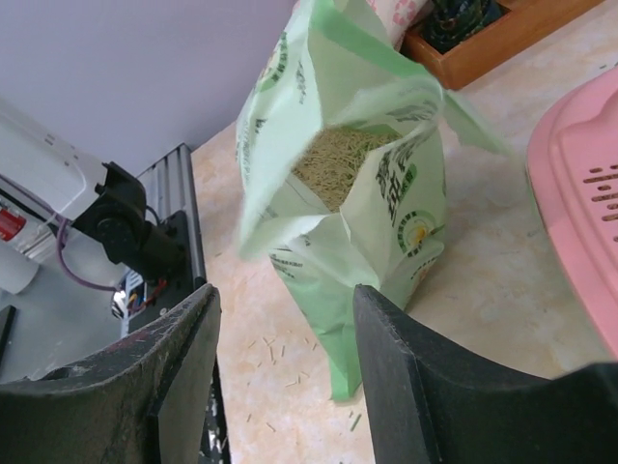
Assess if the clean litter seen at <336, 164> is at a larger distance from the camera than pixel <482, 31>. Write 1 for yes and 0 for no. 0
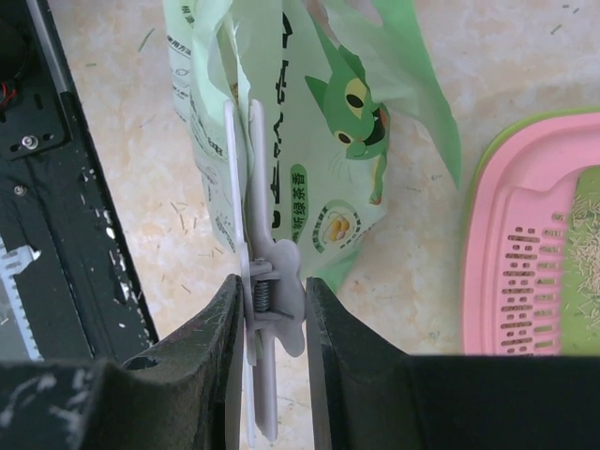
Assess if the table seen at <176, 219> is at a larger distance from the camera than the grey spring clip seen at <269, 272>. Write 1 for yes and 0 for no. 1
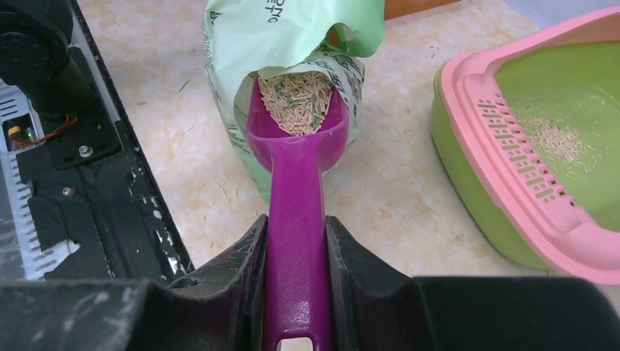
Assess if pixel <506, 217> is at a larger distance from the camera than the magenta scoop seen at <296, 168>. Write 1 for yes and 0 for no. 1
